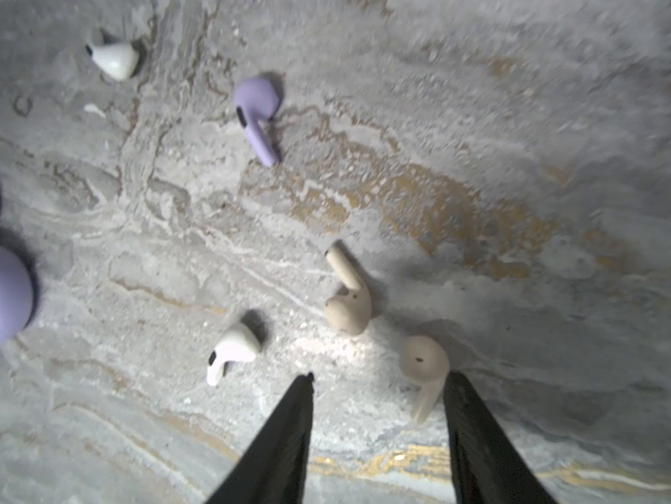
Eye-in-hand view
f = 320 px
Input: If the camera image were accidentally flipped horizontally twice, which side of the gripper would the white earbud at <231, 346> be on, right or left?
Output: left
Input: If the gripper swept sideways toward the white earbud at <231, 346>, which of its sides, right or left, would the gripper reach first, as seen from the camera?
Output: right
